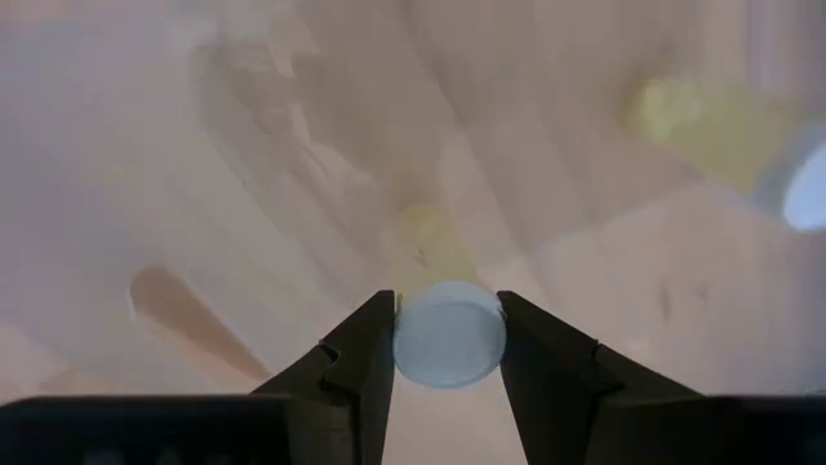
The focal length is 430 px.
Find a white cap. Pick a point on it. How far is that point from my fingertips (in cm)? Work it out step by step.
Where the fingertips would meet: pixel (451, 307), depth ≈ 10.9 cm
White cap: pixel (448, 337), depth ≈ 9.6 cm
Forward = object depth − fingertip depth = 9.6 − 10.9 = -1.3 cm
Right of the fingertips ≈ -0.2 cm
Down from the fingertips ≈ 0.5 cm
Distance = √(forward² + right² + down²) = √((-1.3)² + (-0.2)² + 0.5²) = 1.4 cm
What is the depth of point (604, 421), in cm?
5.8
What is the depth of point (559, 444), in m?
0.07
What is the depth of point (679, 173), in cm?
16.7
